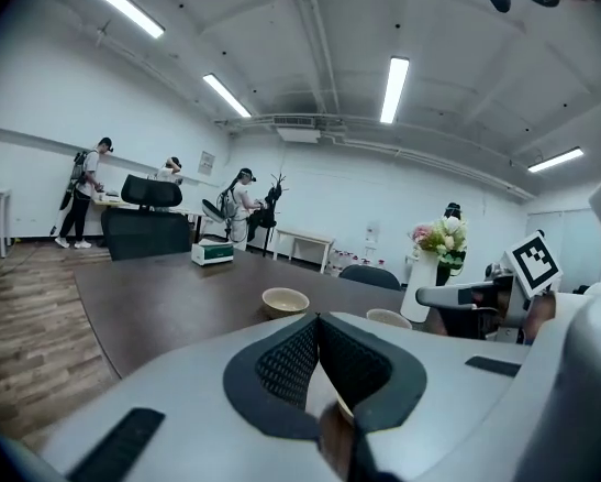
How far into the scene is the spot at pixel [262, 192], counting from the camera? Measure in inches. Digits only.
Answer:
155
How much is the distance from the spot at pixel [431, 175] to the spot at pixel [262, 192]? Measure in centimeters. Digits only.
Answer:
391
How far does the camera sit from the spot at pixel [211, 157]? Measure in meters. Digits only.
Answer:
3.66
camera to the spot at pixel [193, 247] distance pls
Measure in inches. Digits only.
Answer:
24
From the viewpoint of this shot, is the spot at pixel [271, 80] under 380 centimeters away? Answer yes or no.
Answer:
yes
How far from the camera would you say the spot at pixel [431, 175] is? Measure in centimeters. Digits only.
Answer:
279
